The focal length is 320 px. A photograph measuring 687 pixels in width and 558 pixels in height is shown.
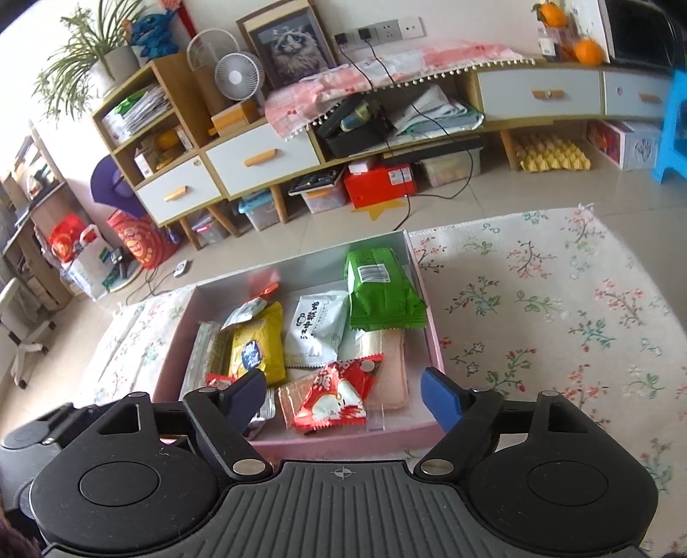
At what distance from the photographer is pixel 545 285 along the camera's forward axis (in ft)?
0.839

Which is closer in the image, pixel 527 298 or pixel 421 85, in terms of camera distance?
pixel 527 298

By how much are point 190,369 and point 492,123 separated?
39.83 inches

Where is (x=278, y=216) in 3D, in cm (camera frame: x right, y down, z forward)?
(-25.6, -31.1, 119.7)

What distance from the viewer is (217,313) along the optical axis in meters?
0.370

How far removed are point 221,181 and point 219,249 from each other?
31.1 cm

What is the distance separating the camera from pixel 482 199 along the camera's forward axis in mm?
899

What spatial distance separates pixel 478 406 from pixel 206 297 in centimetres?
34.6

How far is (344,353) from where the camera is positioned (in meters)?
0.272

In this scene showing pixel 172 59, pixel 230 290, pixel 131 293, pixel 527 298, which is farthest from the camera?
pixel 131 293

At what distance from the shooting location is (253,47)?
874 mm

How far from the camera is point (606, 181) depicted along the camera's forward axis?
0.771 meters

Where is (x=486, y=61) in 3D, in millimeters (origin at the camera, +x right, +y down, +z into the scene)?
(412, -684, 678)

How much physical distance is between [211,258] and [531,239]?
1186 millimetres

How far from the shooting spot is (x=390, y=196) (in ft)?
3.424

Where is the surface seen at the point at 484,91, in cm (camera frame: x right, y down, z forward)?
(41.7, -61.1, 74.4)

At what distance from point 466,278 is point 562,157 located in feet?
3.285

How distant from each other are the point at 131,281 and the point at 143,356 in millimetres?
1344

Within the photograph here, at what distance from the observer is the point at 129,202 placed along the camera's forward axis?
3.731 ft

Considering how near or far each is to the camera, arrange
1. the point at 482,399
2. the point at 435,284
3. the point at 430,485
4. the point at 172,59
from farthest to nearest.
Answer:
the point at 172,59 → the point at 435,284 → the point at 482,399 → the point at 430,485

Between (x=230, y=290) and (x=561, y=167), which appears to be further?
(x=561, y=167)

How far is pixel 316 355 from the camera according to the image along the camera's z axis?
267mm

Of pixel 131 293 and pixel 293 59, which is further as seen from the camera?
pixel 131 293
